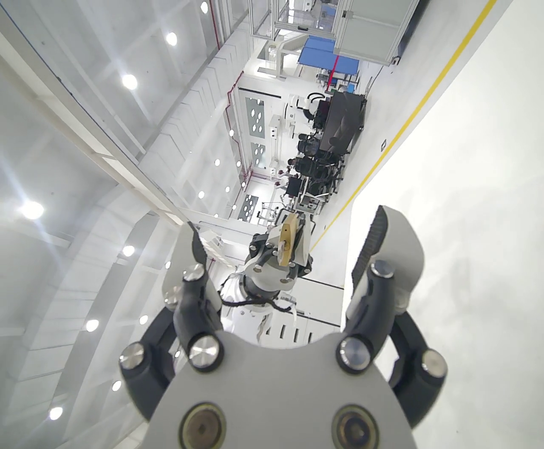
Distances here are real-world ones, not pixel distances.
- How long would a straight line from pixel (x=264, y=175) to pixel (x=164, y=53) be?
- 12.5 feet
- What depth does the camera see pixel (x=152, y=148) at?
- 11.6 feet
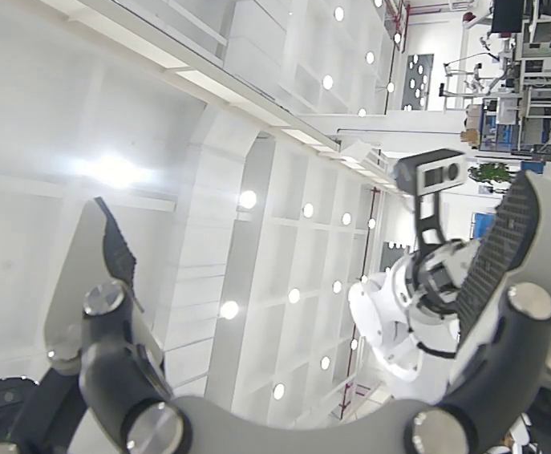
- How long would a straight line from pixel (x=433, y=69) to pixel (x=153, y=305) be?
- 18.8 feet
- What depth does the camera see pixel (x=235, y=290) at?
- 15.5 feet
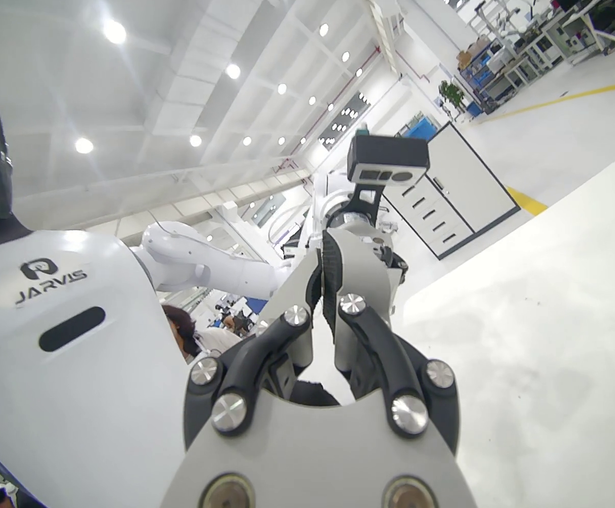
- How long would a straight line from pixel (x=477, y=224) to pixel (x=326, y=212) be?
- 7.1 feet
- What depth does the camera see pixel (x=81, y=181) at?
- 10.1 feet
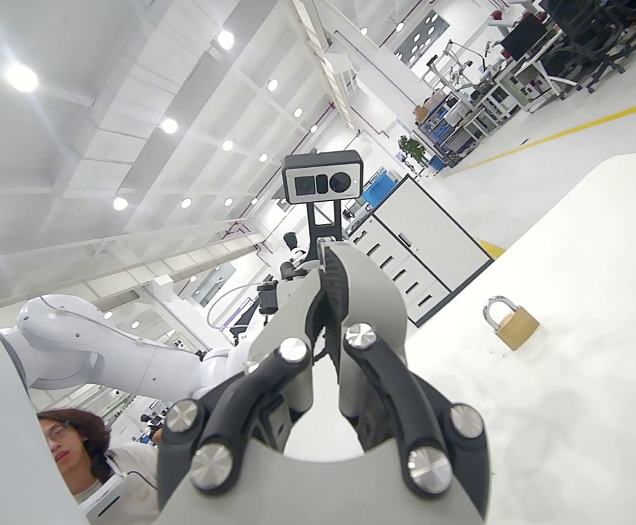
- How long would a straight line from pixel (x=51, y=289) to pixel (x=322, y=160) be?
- 17.4 feet
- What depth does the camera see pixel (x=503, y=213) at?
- 8.6 feet
